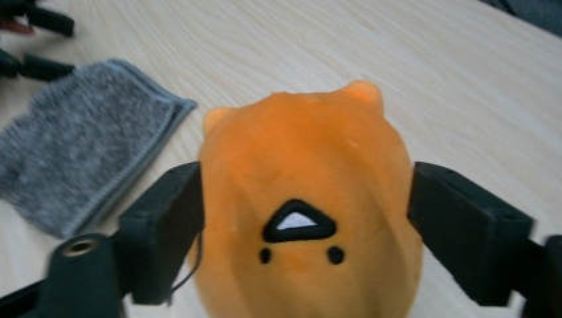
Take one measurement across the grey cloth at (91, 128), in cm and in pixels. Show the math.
True size ≈ 14.3 cm
Endpoints: (20, 212), (140, 72)
Size in the image = √((140 - 20)² + (212 - 72)²) = 184 px
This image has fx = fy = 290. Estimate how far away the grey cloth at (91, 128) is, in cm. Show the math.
Distance from the camera = focal length × true size / size in the image = 290 × 14.3 / 184 = 22.5 cm
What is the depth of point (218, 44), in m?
0.309
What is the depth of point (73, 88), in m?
0.241
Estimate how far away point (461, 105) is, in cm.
24.6
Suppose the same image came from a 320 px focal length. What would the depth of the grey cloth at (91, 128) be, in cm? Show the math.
Distance from the camera = focal length × true size / size in the image = 320 × 14.3 / 184 = 24.9 cm
